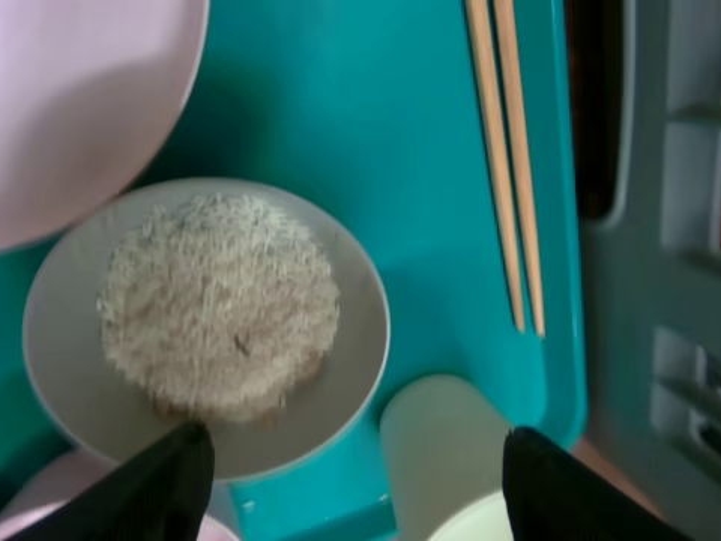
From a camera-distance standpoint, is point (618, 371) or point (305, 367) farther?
point (618, 371)

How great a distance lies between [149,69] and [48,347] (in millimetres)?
94

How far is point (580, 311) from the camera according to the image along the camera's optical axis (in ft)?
0.773

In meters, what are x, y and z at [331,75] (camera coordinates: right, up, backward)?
(-0.011, 0.072, -0.181)

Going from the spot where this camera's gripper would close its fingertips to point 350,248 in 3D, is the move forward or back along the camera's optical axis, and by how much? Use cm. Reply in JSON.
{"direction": "forward", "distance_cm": 7.6}

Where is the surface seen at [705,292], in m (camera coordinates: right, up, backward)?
(0.123, -0.008, -0.172)

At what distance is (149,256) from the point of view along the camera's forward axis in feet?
0.583

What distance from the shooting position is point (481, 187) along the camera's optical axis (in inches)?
8.34

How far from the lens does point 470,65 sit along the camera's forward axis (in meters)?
0.191

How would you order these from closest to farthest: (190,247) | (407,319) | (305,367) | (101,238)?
(101,238), (190,247), (305,367), (407,319)

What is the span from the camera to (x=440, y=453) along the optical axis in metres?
0.195

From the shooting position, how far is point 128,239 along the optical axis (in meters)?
0.174

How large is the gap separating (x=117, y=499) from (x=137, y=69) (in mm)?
139

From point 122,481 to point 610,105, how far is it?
19.7cm

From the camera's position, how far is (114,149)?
0.161 metres

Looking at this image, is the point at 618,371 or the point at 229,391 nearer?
the point at 229,391

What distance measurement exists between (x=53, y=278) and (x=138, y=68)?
0.071m

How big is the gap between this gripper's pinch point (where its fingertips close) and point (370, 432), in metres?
0.168

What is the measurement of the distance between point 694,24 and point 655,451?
184 mm

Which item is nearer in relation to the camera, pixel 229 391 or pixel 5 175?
pixel 5 175

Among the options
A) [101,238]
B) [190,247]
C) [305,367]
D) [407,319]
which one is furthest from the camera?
[407,319]

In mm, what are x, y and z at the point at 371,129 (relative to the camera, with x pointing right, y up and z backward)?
(4, 55, -192)

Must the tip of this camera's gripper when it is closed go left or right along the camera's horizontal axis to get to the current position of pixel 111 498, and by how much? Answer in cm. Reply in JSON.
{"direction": "left", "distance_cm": 3.1}

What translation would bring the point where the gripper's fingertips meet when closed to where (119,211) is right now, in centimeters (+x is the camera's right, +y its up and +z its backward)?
(-7.3, 5.2, -5.3)

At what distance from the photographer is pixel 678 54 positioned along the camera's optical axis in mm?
152

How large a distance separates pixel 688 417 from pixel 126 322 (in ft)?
0.773

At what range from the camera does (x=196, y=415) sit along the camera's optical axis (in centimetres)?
19.8
